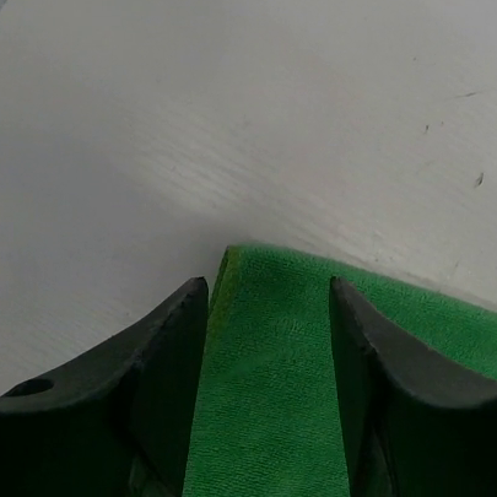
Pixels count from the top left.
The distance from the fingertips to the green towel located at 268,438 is 3in.
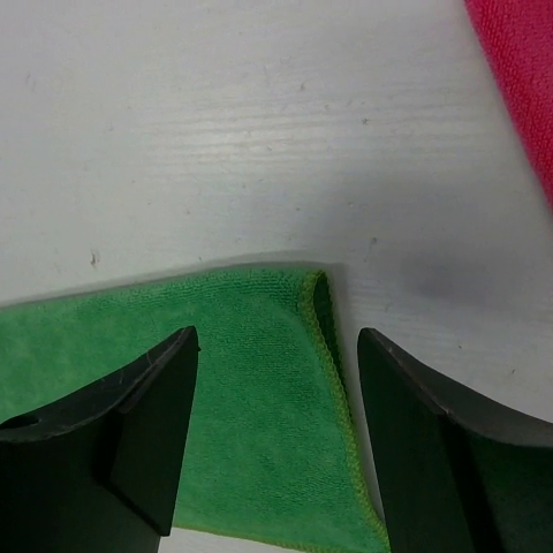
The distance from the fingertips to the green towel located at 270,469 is 4in.
